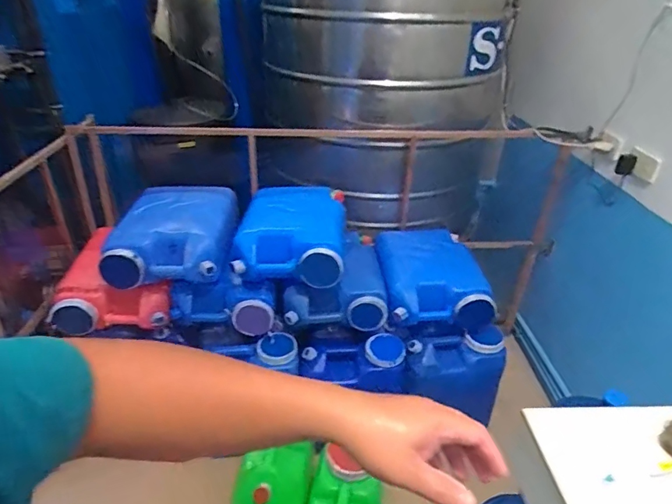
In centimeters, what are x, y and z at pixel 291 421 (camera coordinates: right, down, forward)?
(-3.7, 14.2, 38.2)

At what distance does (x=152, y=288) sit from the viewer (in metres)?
1.348

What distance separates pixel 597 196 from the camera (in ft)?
5.121

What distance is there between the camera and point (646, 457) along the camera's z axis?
1.922ft

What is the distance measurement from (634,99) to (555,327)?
94.1 centimetres

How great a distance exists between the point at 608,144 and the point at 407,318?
0.824m

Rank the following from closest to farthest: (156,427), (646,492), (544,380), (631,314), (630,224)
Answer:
(156,427) → (646,492) → (630,224) → (631,314) → (544,380)

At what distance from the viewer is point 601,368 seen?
1.828m

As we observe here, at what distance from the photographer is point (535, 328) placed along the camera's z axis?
196.1 cm

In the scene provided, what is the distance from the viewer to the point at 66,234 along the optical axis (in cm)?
168.0

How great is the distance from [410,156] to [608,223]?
2.366ft

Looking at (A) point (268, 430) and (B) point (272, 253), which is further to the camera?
(B) point (272, 253)

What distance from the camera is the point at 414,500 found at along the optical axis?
4.537ft

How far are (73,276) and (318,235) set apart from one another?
729mm

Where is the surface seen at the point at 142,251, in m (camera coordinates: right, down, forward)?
(-0.562, -0.001, 1.328)

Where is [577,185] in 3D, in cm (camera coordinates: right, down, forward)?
(84.2, -23.1, 159.6)

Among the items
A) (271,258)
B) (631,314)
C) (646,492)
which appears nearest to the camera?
(646,492)

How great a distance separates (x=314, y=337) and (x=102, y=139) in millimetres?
987

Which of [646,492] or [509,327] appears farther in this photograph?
[509,327]

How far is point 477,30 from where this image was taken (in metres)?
1.499

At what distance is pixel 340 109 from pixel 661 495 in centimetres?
179.8

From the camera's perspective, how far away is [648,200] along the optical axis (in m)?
1.445
